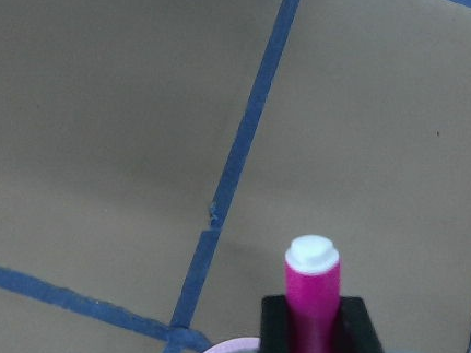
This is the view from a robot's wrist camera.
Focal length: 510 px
(1) How far apart are the fingertips and the pink pen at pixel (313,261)? Measure in cm.
Solution: 3.2
